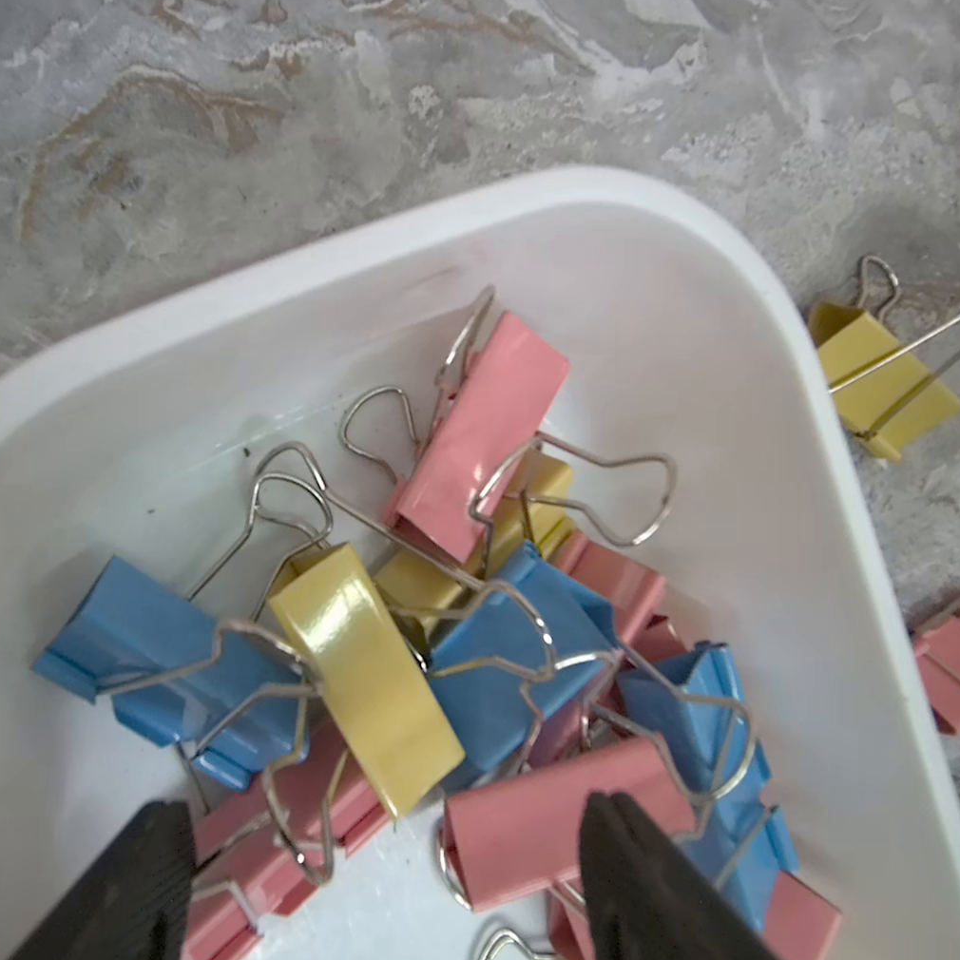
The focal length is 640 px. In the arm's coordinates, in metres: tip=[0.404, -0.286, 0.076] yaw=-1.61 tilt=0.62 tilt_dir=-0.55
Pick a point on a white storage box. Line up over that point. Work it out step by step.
White storage box: at (145, 473)
Spot straight below the gripper: (326, 733)
Error right in the image ≈ -0.036 m
Error up in the image ≈ 0.050 m
Image right, in the arm's axes = (cos(yaw), sin(yaw)) = (cos(-1.61), sin(-1.61)) = (-0.039, -0.999)
Image up, in the arm's axes = (-sin(yaw), cos(yaw)) = (0.999, -0.039)
Move = error right × image right + error up × image up = -0.036 × (-0.039, -0.999) + 0.050 × (0.999, -0.039) = (0.051, 0.034) m
Goal = tip + move = (0.404, -0.286) + (0.051, 0.034) = (0.455, -0.252) m
Length of the move = √(0.051² + 0.034²) = 0.061 m
Lined up before the move (within 0.02 m)? 0.061 ≥ 0.02, so no
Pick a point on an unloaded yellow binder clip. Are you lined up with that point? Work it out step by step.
Unloaded yellow binder clip: at (892, 398)
Spot straight below the gripper: (326, 733)
Error right in the image ≈ 0.180 m
Error up in the image ≈ 0.072 m
Image right, in the arm's axes = (cos(yaw), sin(yaw)) = (cos(-1.61), sin(-1.61)) = (-0.039, -0.999)
Image up, in the arm's axes = (-sin(yaw), cos(yaw)) = (0.999, -0.039)
Move = error right × image right + error up × image up = 0.180 × (-0.039, -0.999) + 0.072 × (0.999, -0.039) = (0.065, -0.183) m
Goal = tip + move = (0.404, -0.286) + (0.065, -0.183) = (0.469, -0.469) m
Length of the move = √(0.065² + (-0.183)²) = 0.194 m
Lined up (within 0.02 m)? 0.194 ≥ 0.02, so no
